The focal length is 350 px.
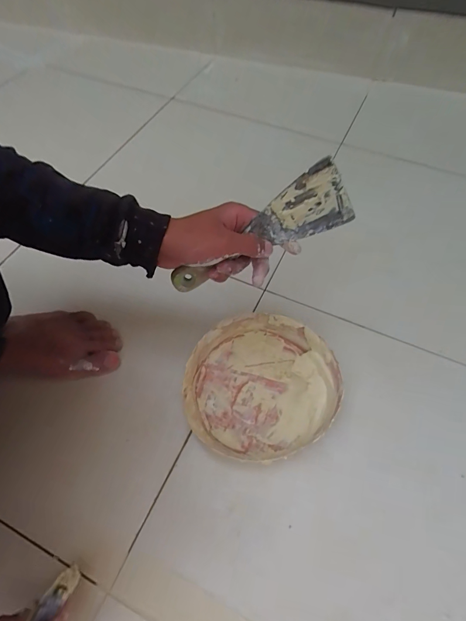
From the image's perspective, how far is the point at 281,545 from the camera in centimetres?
37.0

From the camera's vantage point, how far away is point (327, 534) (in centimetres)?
37.3

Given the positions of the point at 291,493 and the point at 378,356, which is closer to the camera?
the point at 291,493

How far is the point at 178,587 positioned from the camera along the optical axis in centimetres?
35.5

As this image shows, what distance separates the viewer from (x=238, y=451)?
1.358 feet

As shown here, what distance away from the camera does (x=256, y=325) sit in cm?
47.7

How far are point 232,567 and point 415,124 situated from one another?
3.994 ft

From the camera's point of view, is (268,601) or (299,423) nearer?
(268,601)

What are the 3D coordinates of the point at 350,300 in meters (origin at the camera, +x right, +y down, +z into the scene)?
(0.183, -0.015, 0.549)

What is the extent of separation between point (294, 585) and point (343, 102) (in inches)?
35.41

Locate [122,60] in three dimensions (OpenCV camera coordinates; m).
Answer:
(-0.303, -0.683, 0.967)

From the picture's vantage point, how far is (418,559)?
1.184 feet

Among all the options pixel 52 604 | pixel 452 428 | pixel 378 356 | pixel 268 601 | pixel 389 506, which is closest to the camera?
pixel 52 604

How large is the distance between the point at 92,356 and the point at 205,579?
0.928 ft

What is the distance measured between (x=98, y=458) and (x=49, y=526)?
7.7cm

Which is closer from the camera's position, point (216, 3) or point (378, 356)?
point (378, 356)

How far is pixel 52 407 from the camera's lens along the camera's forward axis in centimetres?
41.4

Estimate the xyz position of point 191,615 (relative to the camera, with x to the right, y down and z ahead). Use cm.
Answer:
(-4.0, 29.5, 34.2)

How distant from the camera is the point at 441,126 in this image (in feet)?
3.066

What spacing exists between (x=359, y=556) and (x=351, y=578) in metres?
0.021

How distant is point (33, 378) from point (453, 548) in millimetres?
498

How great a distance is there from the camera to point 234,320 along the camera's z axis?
1.515 feet

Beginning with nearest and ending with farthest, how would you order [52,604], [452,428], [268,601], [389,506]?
[52,604], [268,601], [389,506], [452,428]
